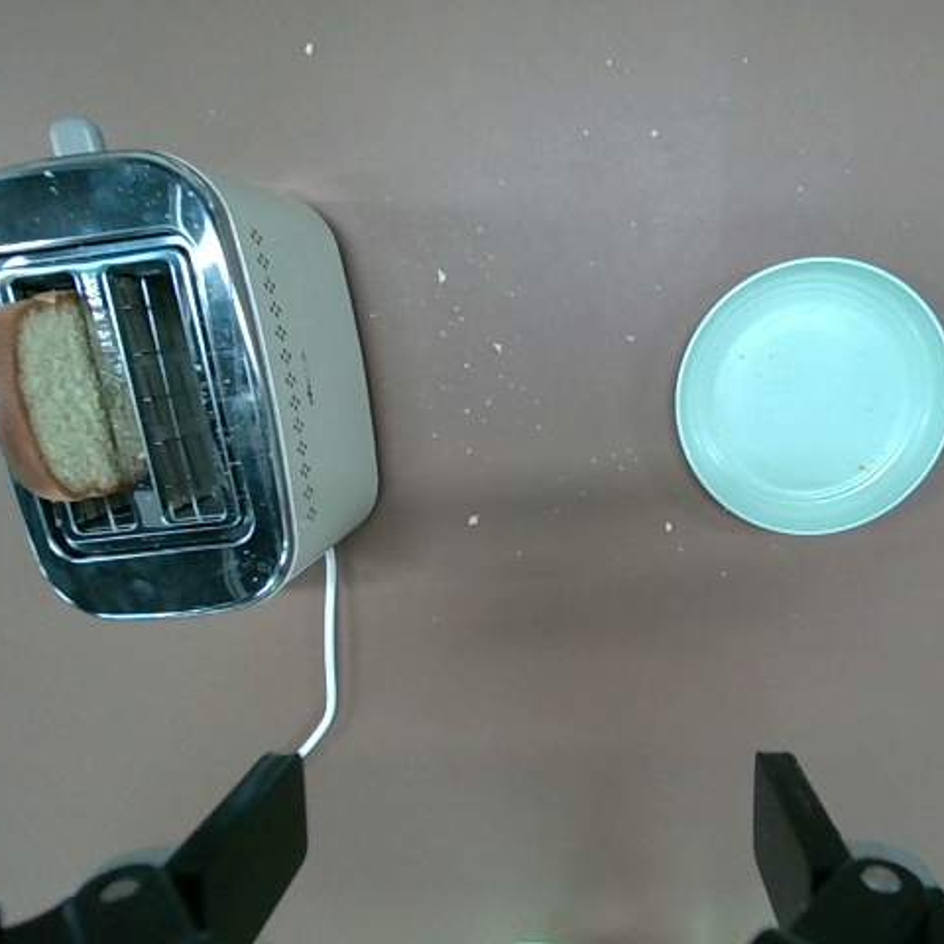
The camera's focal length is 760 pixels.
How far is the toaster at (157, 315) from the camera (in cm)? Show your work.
Real size ≈ 24.1 cm
Edges: (117, 152), (231, 608)
Size in the image = √((231 - 117)² + (608 - 152)²) = 470 px
Distance = focal length · real size / size in the image = 760 · 24.1 / 470 = 39.0 cm
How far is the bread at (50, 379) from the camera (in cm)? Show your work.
Real size ≈ 10.0 cm
Edges: (24, 300), (89, 495)
Size in the image = √((89 - 24)² + (495 - 300)²) = 206 px
Distance = focal length · real size / size in the image = 760 · 10.0 / 206 = 36.9 cm
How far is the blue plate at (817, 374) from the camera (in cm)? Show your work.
Real size ≈ 19.8 cm
Edges: (816, 258), (816, 533)
Size in the image = 533 - 258 = 275 px
Distance = focal length · real size / size in the image = 760 · 19.8 / 275 = 54.7 cm
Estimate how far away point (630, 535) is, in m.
0.59
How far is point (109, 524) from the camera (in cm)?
42.0
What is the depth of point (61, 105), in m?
0.54
